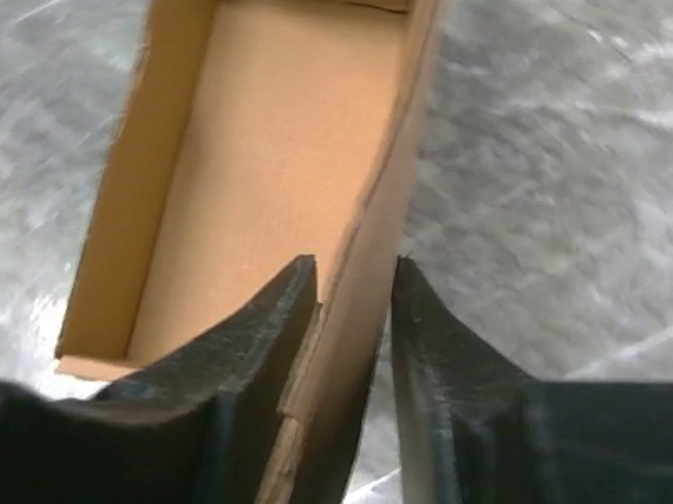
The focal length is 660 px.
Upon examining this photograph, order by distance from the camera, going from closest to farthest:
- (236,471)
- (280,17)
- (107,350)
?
(236,471) → (107,350) → (280,17)

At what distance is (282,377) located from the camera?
0.349ft

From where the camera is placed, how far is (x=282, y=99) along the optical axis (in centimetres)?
28.3

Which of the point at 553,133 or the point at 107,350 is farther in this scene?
the point at 553,133

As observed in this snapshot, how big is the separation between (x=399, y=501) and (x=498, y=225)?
11.1cm

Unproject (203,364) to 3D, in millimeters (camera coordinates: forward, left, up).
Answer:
(88, 17, -14)

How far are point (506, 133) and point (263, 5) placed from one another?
12.4cm

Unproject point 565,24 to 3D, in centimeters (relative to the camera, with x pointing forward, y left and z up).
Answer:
(28.2, -10.3, 10.2)

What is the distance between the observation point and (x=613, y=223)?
260 millimetres

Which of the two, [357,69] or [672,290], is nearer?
[672,290]

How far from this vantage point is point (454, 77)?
282mm

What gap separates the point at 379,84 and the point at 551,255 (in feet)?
0.336

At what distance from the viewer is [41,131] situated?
29.6 cm

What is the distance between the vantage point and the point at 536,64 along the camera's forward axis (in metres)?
0.279

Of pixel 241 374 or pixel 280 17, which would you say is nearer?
pixel 241 374

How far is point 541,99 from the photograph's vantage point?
27.5 centimetres

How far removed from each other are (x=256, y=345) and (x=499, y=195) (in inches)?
7.59

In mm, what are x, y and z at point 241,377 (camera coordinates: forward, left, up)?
(83, 12, -15)

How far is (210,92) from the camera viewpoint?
28.6 cm

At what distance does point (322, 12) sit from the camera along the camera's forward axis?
0.953ft

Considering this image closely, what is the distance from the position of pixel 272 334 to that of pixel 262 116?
0.644ft

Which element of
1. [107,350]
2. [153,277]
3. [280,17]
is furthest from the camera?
[280,17]

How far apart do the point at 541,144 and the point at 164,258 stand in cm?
16.2
